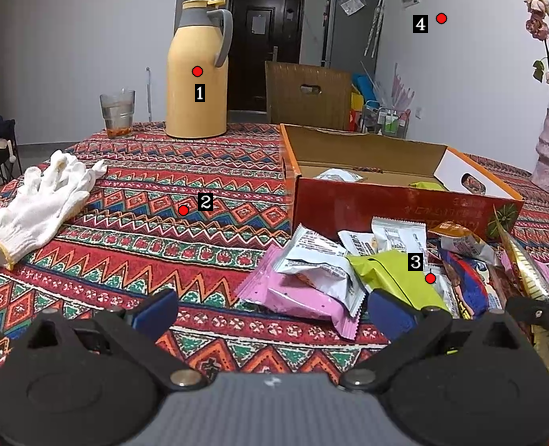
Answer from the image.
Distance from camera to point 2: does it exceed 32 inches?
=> no
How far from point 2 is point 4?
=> 76.9 inches
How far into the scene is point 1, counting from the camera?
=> 20.8 inches
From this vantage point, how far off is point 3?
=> 9.0 inches
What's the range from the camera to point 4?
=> 51.3 inches
